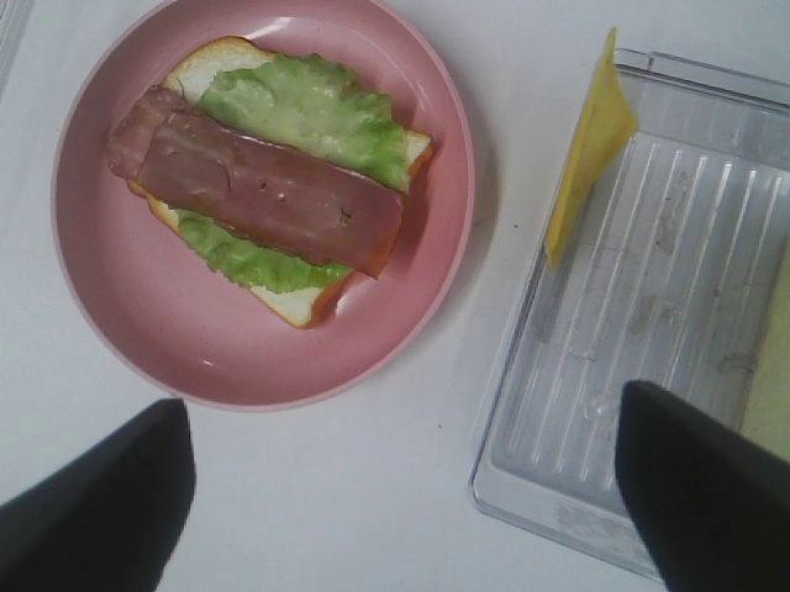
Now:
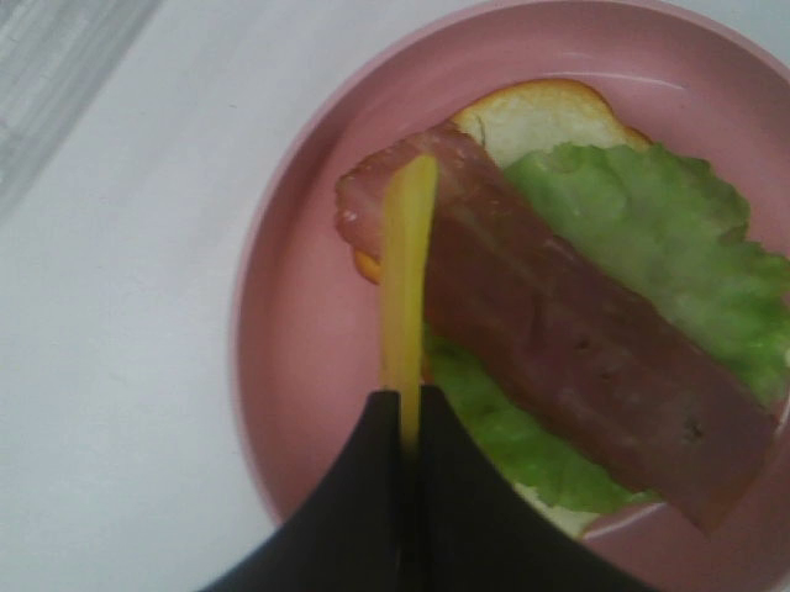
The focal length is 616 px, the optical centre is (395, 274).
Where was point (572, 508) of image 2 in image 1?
[292, 291]
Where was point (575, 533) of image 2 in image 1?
[306, 310]
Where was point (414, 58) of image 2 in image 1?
[128, 58]
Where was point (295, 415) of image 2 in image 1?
[129, 296]
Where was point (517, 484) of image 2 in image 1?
[253, 286]
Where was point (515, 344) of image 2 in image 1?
[220, 198]
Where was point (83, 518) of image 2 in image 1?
[34, 406]
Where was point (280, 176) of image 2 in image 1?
[63, 149]
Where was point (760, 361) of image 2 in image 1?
[384, 161]
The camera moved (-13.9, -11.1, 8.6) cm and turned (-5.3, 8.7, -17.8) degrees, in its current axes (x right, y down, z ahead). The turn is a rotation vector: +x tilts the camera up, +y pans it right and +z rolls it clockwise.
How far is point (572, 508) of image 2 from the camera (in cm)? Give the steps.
In image 1: (292, 291)
Lens distortion: small
With the camera's turn undone = (292, 291) rotated by (5.3, -8.7, 17.8) degrees = (202, 186)
Parallax in x = 202 - 572 = -370 px
Pixels from centre = 202 - 395 = -193 px
Depth = (focal length × move right - pixels from centre × move ahead) / parallax = (616 × (-13.9) - (-193) × 8.6) / (-370) = (-8562.4 - (-1659.8)) / (-370) = -6902.6 / (-370) = 18.7 cm
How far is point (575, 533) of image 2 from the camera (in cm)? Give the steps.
In image 1: (306, 310)
Lens distortion: small
With the camera's turn undone = (306, 310) rotated by (5.3, -8.7, 17.8) degrees = (211, 209)
Parallax in x = 211 - 575 = -364 px
Pixels from centre = 211 - 395 = -184 px
Depth = (focal length × move right - pixels from centre × move ahead) / parallax = (616 × (-13.9) - (-184) × 8.6) / (-364) = (-8562.4 - (-1582.4)) / (-364) = -6980 / (-364) = 19.2 cm
